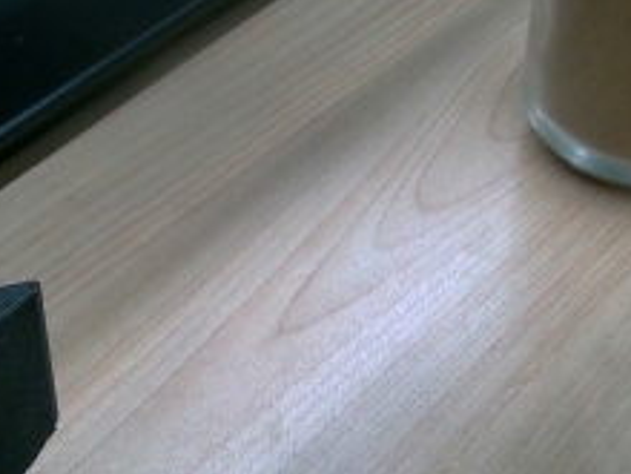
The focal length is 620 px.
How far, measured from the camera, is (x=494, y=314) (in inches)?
6.74

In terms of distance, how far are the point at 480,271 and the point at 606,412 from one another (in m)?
0.050

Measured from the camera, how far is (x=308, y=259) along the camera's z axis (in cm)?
19.2

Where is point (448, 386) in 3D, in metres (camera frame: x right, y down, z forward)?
(0.034, 0.038, 0.159)

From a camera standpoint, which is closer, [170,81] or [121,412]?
[121,412]

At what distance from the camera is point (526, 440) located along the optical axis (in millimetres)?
146

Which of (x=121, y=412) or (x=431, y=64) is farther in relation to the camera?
(x=431, y=64)

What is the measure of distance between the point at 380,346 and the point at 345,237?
40mm

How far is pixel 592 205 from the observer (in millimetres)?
189

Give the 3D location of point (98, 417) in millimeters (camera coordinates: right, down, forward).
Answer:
(-59, 49, 164)

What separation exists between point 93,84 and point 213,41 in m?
0.058

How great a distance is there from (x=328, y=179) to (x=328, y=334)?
60 mm

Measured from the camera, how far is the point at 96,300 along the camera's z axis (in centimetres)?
19.0

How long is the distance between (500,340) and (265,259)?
7.3cm

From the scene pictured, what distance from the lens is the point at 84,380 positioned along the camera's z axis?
0.563 feet

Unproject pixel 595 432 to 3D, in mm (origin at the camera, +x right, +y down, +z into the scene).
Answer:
(65, 46, 146)

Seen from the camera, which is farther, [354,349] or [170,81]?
[170,81]

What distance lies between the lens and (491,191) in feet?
0.652

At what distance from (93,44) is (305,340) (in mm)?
159

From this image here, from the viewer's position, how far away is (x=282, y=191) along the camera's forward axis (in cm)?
21.1

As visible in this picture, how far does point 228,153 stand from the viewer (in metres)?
0.226
